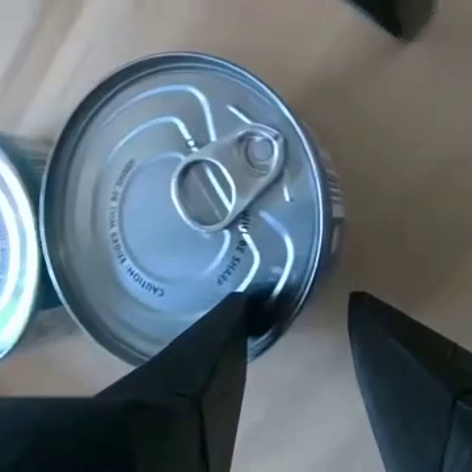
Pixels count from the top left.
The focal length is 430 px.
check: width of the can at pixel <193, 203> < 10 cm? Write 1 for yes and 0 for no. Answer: 1
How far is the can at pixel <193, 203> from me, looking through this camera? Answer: 4.0 in.
